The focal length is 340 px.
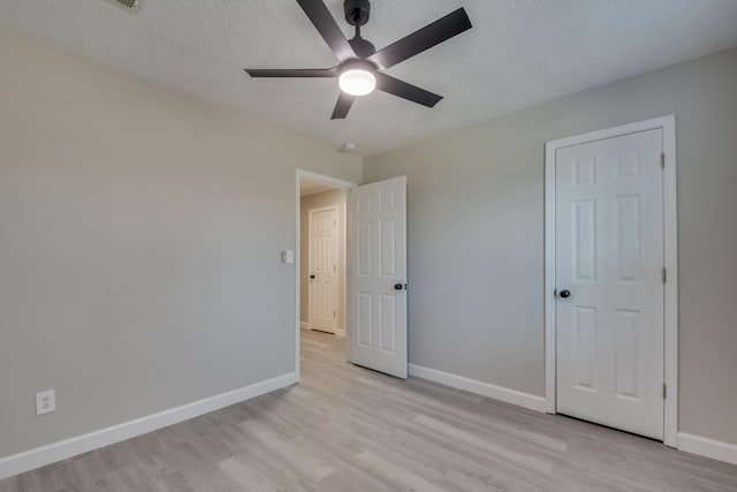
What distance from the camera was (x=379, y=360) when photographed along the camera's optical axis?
3680 millimetres

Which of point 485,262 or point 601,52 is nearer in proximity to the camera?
point 601,52

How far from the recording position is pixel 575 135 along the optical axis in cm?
262

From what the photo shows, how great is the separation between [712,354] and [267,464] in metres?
2.84

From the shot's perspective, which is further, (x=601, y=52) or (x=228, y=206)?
(x=228, y=206)

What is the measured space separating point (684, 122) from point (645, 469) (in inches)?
86.4

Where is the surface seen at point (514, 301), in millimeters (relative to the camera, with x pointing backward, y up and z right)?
(-2928, -482, 1269)

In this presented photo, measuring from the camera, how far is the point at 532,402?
110 inches

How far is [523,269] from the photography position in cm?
288

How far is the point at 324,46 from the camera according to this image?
203 cm

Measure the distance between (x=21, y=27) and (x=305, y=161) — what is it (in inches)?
82.8

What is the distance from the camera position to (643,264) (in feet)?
7.68

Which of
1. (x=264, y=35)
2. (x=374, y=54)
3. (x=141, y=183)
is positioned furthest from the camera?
(x=141, y=183)

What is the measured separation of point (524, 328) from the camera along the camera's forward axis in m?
2.86

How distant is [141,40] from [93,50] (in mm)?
374

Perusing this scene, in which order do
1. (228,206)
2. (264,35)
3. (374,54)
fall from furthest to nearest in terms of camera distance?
(228,206), (264,35), (374,54)

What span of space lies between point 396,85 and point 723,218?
2182mm

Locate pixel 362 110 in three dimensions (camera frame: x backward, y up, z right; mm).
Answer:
(-2887, 1167, -54)

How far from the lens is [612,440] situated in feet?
7.53

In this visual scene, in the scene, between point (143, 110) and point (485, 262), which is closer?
point (143, 110)

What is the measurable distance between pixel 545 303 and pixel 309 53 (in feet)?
8.39

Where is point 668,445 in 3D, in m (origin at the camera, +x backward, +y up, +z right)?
(-2.21, -1.31, 1.97)

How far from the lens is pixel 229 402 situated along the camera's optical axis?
286 cm
